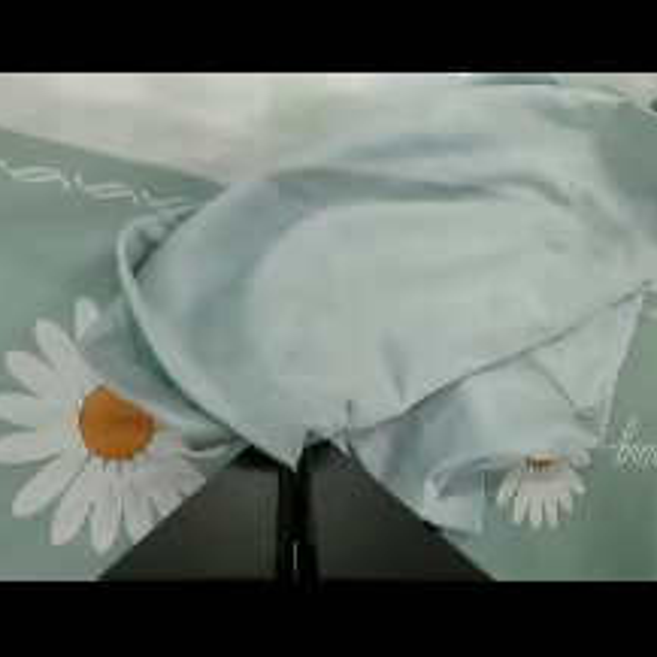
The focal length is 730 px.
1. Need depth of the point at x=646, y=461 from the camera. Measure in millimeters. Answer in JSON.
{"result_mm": 610}
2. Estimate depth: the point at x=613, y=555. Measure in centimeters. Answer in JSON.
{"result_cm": 56.5}
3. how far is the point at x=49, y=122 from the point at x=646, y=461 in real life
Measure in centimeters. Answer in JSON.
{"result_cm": 52.1}
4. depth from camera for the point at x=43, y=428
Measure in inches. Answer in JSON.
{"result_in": 12.7}
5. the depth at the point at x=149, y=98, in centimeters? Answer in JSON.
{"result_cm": 37.6}
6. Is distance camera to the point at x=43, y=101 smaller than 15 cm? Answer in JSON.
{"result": false}
